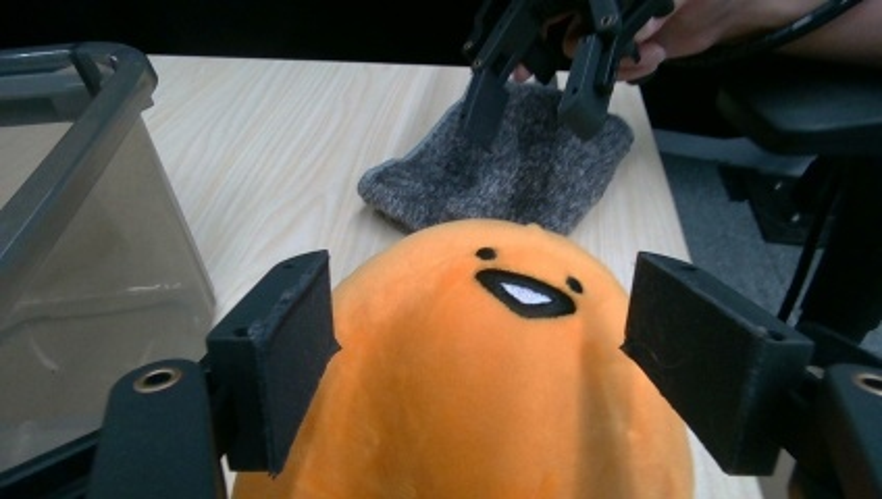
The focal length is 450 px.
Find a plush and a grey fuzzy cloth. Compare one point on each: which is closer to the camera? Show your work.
Plush: pixel (489, 375), depth: about 10.3 cm
Grey fuzzy cloth: pixel (500, 177), depth: about 25.8 cm
Compare the depths: 10.3 < 25.8
Closer to the camera: plush
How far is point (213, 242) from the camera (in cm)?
28.4
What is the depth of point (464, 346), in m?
0.11
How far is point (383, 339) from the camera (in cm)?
11.1
